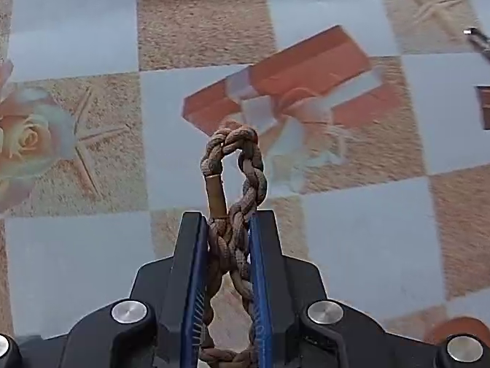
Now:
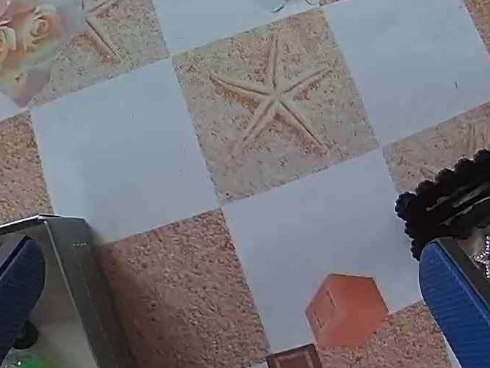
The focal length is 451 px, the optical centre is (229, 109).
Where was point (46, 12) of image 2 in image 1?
[37, 124]
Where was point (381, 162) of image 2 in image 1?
hidden
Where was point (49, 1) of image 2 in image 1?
[43, 113]
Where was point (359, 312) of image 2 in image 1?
out of view
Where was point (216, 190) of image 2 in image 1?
hidden
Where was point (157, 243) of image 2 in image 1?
out of view
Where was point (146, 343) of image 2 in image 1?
out of view
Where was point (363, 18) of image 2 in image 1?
[337, 214]
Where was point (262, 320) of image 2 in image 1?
out of view
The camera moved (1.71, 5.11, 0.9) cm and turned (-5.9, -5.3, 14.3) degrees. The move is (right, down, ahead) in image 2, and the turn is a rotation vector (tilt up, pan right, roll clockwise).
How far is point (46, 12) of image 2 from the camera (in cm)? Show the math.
In image 1: (37, 124)
Lens distortion: too large to triangulate
Depth ≈ 19.4 cm
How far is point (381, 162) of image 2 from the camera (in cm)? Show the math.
In image 1: hidden, so can't triangulate
Depth ≈ 17.1 cm
